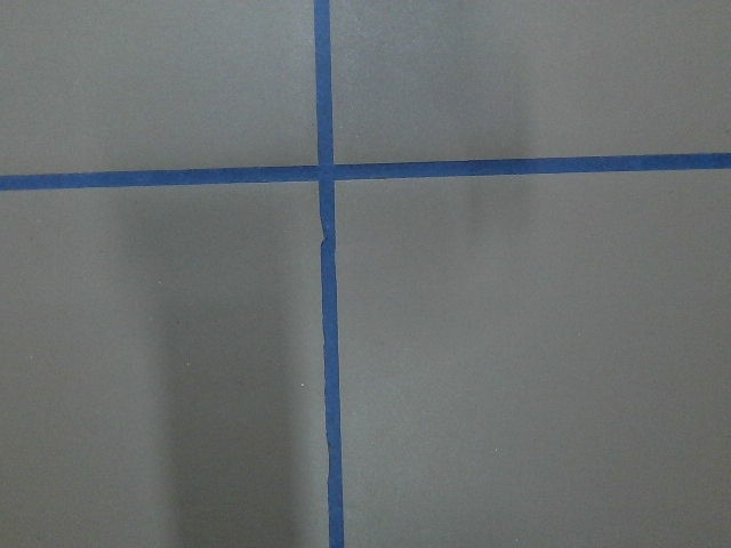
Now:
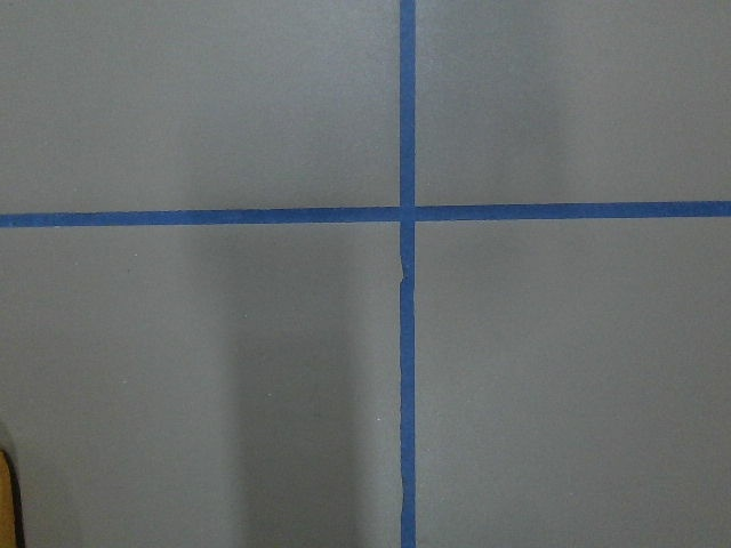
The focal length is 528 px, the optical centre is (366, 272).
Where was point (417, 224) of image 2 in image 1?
[336, 183]
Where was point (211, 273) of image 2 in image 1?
[121, 239]
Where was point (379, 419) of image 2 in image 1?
[303, 385]
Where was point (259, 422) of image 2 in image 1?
[178, 394]
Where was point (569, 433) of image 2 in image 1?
[493, 391]
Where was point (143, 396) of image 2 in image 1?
[52, 372]
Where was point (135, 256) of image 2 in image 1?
[38, 222]
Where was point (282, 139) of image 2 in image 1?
[193, 96]
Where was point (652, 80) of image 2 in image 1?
[568, 34]
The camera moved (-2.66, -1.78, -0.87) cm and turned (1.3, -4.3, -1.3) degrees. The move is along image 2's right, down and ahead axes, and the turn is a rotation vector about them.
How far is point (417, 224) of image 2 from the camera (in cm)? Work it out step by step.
Match in image 1: (336, 183)
Lens distortion: small
Corrected for the turn = (336, 183) rotated by (-1.3, 4.3, 1.3) degrees = (378, 195)
Disparity in x = 378 - 417 = -39 px
Pixels from centre = 378 - 366 = 12 px
Depth = (focal length * move right - pixels from centre * move ahead) / disparity = (528 * (-2.66) - 12 * (-0.87)) / (-39) = (-1404.48 - (-10.44)) / (-39) = -1394.04 / (-39) = 35.7 cm
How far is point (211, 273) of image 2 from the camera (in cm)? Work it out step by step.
Match in image 1: (121, 239)
Lens distortion: small
Corrected for the turn = (121, 239) rotated by (-1.3, 4.3, 1.3) degrees = (169, 247)
Disparity in x = 169 - 211 = -42 px
Pixels from centre = 169 - 366 = -197 px
Depth = (focal length * move right - pixels from centre * move ahead) / disparity = (528 * (-2.66) - (-197) * (-0.87)) / (-42) = (-1404.48 - 171.39) / (-42) = -1575.87 / (-42) = 37.5 cm
